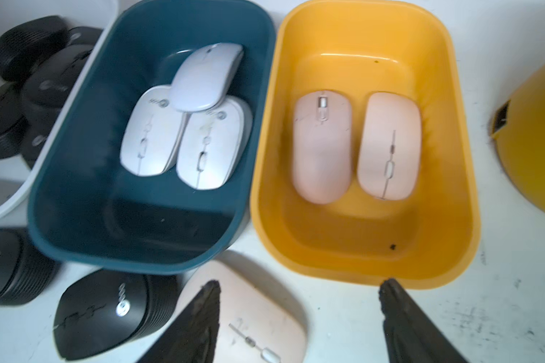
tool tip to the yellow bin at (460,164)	16.2 cm
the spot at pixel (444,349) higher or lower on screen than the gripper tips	lower
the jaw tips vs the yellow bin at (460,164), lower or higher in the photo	lower
